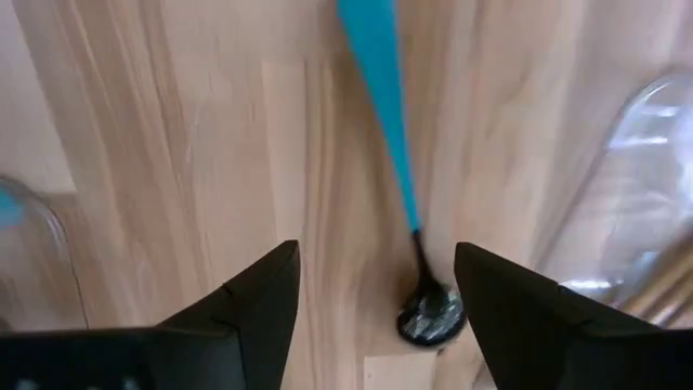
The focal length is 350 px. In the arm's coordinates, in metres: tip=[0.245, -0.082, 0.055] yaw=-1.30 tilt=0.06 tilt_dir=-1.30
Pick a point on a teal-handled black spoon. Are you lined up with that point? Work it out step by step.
Teal-handled black spoon: pixel (381, 99)
Where the gripper would land: (367, 186)
Offset right in the picture ≈ 0.005 m
Offset up in the picture ≈ 0.041 m
Picture right, in the arm's axes = (cos(yaw), sin(yaw)) = (cos(-1.30), sin(-1.30)) = (0.267, -0.964)
Picture up, in the arm's axes = (-sin(yaw), cos(yaw)) = (0.964, 0.267)
Move = offset right × picture right + offset up × picture up = 0.005 × (0.267, -0.964) + 0.041 × (0.964, 0.267) = (0.041, 0.006) m
Target = tip + move = (0.245, -0.082) + (0.041, 0.006) = (0.286, -0.076) m
Distance to move = √(0.041² + 0.006²) = 0.041 m
Lined up (within 0.02 m)? 0.041 ≥ 0.02, so no
